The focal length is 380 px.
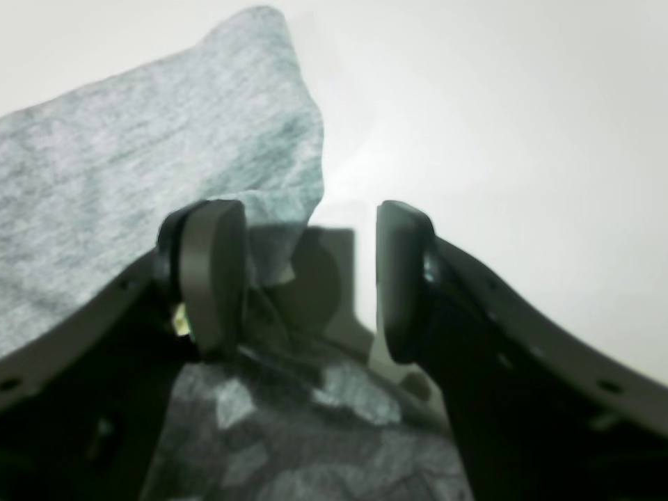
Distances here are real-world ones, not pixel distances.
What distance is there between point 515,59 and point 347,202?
5.6 centimetres

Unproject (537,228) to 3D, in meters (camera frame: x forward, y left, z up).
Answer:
(0.102, -0.054, 0.006)

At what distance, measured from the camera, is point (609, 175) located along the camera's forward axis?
0.101 metres

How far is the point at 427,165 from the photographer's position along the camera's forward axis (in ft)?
0.326

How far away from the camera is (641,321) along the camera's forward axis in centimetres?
10.6

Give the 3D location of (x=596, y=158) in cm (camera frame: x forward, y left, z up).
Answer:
(10.0, -6.9, 2.4)

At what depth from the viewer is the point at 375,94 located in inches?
3.85

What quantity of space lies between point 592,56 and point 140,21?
11.8 centimetres

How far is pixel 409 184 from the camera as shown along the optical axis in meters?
0.100

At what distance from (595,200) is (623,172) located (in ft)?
0.033

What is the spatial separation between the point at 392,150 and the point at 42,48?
9.8 centimetres

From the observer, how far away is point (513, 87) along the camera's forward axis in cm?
9.8

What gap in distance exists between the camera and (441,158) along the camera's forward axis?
9.9 centimetres

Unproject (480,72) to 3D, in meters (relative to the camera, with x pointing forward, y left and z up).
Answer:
(0.097, -0.037, 0.045)

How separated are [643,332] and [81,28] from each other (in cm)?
17.4

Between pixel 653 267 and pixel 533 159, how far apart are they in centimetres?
4.5

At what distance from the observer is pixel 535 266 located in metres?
0.103

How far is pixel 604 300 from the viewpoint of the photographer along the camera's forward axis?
0.105 m
